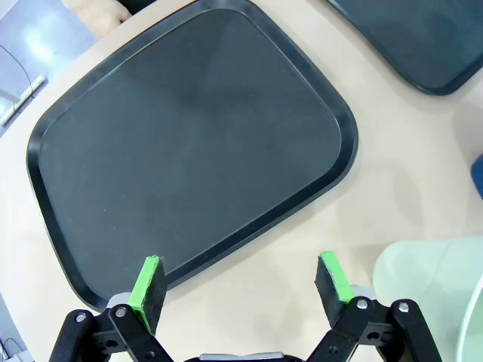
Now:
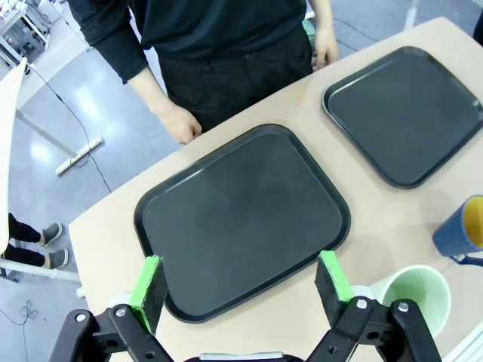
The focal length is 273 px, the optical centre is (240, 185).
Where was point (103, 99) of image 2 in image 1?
[45, 35]
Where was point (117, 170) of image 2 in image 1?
hidden
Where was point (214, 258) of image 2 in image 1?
[131, 207]
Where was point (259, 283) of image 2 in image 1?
[204, 247]
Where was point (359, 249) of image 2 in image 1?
[370, 185]
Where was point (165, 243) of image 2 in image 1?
[65, 190]
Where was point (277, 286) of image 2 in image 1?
[235, 251]
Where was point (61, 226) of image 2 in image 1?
hidden
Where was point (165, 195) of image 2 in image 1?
[65, 117]
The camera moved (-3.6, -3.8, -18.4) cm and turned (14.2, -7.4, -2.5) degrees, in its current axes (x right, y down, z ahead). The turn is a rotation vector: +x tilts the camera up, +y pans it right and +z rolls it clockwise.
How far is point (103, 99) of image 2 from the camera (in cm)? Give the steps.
In image 1: (45, 35)
Lens distortion: too large to triangulate
Estimated depth ≈ 201.1 cm
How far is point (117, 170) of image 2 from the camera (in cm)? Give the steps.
In image 1: hidden, so can't triangulate
Estimated depth ≈ 168.8 cm
